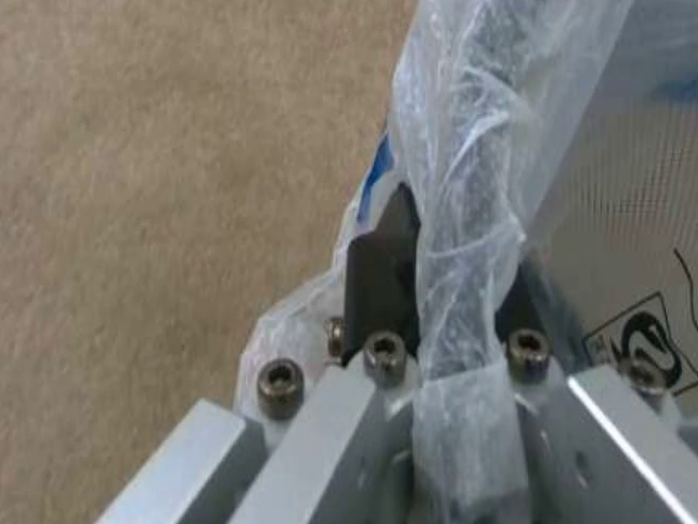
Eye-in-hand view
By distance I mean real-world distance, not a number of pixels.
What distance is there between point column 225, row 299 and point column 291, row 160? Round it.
Approximately 11 cm.

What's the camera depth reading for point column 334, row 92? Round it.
It's roughly 49 cm from the lens.

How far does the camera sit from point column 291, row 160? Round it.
I'd say 46 cm.

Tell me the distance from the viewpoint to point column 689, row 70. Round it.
About 17 cm.

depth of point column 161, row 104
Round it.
It's 47 cm away.

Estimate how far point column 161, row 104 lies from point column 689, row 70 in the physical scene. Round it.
Best guess: 42 cm.

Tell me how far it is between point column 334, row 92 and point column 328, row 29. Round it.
Somewhere around 6 cm.

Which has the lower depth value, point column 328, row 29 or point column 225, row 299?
The closer one is point column 225, row 299.

